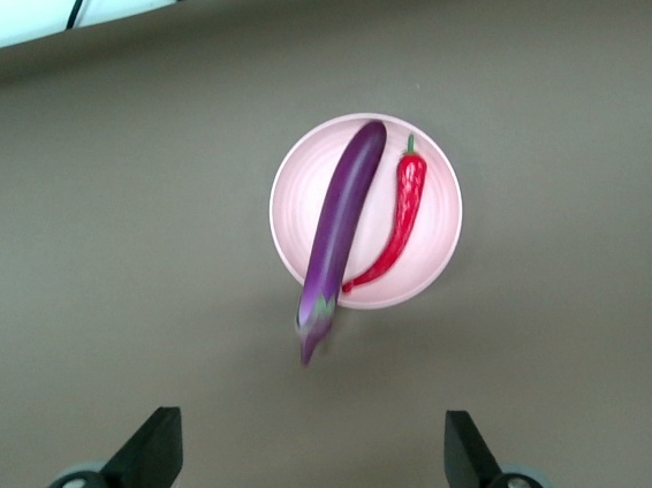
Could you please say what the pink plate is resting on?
The pink plate is resting on a plain grayish surface.

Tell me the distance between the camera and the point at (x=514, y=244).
About 47.3 centimeters.

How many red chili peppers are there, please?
One red chili pepper.

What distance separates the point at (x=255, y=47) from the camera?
The point at (x=255, y=47) sits about 48.1 centimeters away.

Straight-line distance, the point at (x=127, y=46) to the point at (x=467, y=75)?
About 36.5 centimeters apart.

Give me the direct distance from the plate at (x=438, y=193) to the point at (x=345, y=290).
About 14.1 centimeters.

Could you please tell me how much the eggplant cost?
Sorry, the photo can't tell.

